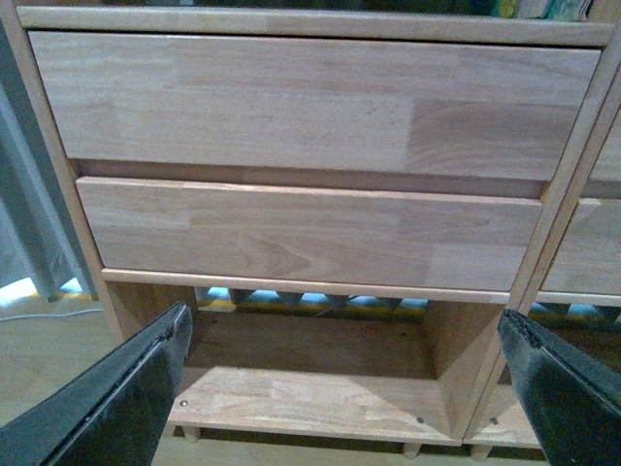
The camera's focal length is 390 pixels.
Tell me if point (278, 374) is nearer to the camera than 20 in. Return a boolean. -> false
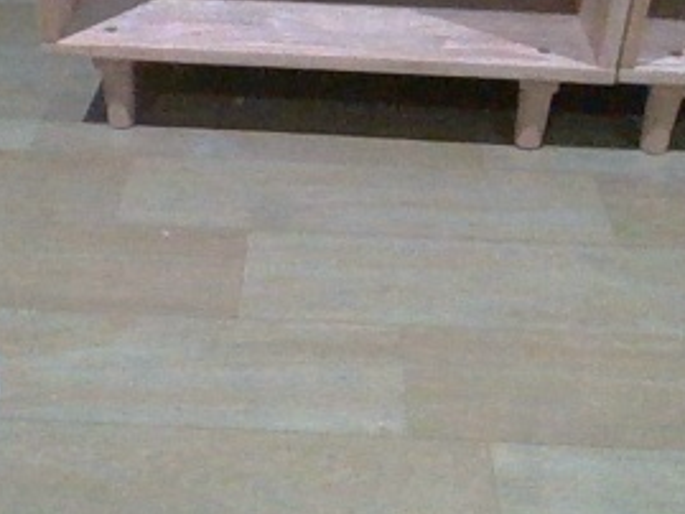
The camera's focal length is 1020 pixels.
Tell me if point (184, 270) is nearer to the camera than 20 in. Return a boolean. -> false
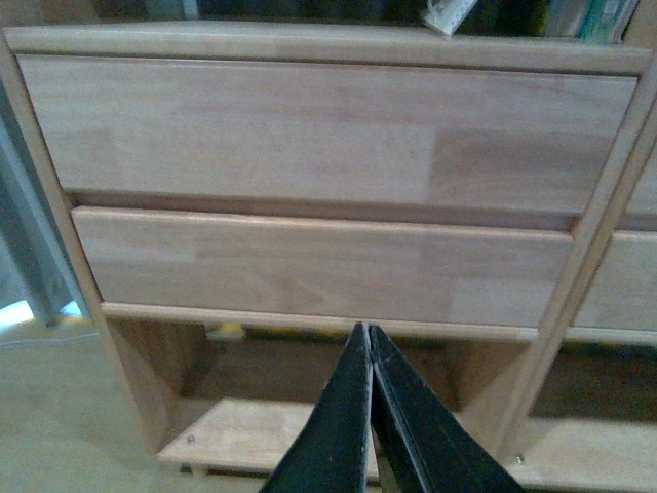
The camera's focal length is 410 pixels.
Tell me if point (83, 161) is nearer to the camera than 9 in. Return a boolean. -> false
